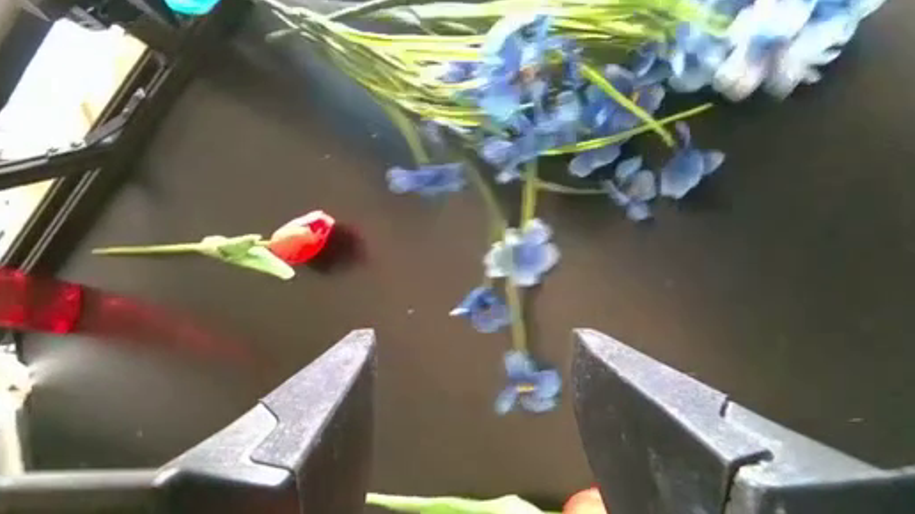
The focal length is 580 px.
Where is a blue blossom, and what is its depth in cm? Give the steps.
Pixel: (532, 389)
Endpoints: (508, 382), (558, 392)
Size in pixels = √((558 − 508)² + (392 − 382)²) = 51 px
True size ≈ 2.6 cm
Depth = focal length × true size ÷ size in pixels = 580 × 2.6 ÷ 51 = 29.6 cm
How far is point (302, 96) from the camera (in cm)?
45.9
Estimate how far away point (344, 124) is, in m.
0.422
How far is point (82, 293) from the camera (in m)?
0.568
